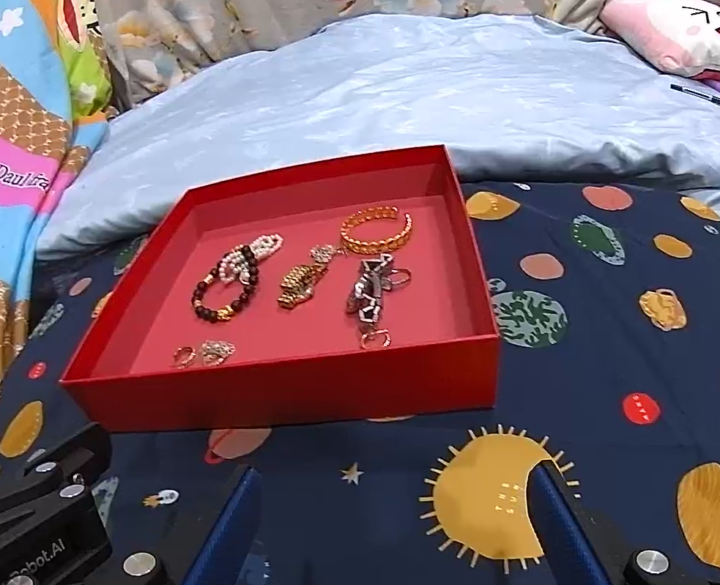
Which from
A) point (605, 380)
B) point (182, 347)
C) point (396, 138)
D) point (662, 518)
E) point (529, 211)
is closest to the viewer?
point (662, 518)

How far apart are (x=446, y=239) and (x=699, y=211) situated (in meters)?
0.257

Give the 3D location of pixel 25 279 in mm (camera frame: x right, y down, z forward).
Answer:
(-397, -32, 432)

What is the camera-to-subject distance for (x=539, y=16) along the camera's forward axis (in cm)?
94.5

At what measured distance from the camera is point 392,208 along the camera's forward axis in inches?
14.69

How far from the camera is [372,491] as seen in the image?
19.0 centimetres

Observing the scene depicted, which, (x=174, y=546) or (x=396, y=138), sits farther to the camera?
(x=396, y=138)

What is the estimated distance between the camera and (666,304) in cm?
24.8

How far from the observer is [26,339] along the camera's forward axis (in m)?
0.407

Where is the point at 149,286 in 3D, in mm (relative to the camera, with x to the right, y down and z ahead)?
(-164, -9, 327)

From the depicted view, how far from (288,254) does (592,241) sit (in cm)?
23.8

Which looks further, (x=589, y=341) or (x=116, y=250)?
(x=116, y=250)

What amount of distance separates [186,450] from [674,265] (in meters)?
0.350

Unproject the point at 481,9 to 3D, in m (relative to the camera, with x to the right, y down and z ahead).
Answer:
(0.287, -0.738, 0.969)

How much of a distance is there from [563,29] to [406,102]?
70.7cm

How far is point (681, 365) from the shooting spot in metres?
0.208

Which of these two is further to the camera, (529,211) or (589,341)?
(529,211)

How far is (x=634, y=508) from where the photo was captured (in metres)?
0.155

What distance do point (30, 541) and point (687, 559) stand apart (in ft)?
0.750

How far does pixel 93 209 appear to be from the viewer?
18.67 inches

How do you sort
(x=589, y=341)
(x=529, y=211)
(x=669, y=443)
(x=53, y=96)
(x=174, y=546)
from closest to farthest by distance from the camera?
(x=174, y=546)
(x=669, y=443)
(x=589, y=341)
(x=529, y=211)
(x=53, y=96)

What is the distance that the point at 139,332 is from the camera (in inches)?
12.11

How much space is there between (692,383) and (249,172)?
415 mm
